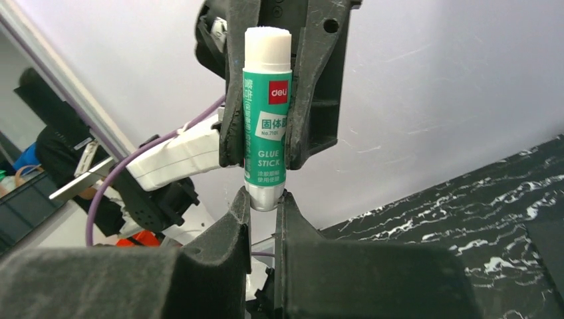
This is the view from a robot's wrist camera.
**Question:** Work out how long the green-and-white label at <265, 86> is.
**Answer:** 4.5 cm.

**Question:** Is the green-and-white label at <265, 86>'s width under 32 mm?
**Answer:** Yes.

